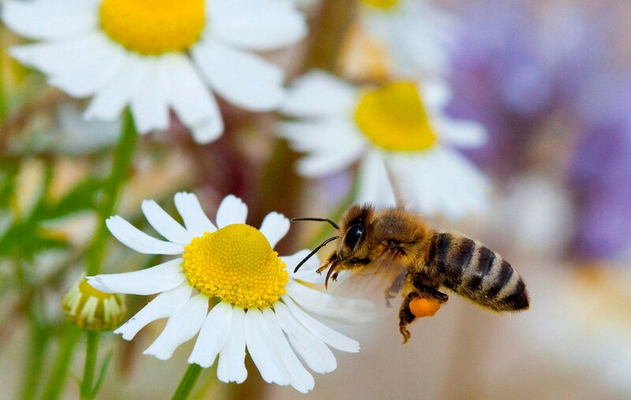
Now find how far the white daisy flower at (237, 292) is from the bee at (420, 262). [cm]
Estimated: 2 cm.
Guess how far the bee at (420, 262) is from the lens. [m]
It's roughly 0.09 m from the lens.
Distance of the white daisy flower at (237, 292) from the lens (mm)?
Depth: 76 mm.
